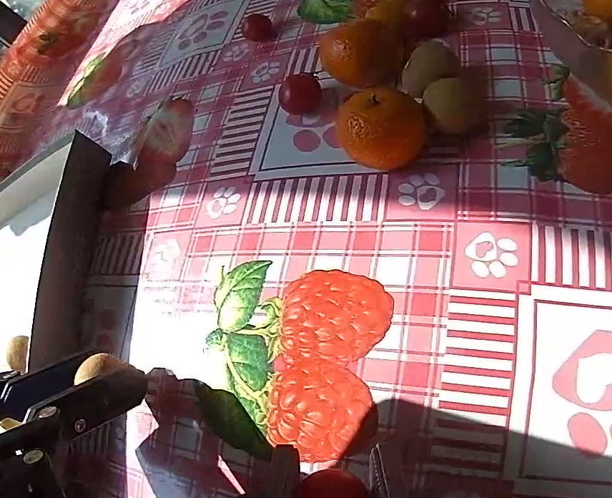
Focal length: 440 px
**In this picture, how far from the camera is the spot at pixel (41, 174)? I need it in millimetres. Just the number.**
288

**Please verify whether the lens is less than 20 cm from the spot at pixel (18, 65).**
no

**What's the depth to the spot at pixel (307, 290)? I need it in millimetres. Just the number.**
178

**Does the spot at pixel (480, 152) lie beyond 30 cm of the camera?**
no

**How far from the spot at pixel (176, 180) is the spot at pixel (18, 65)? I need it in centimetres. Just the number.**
38.1

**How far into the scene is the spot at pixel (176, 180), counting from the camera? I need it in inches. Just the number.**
9.6

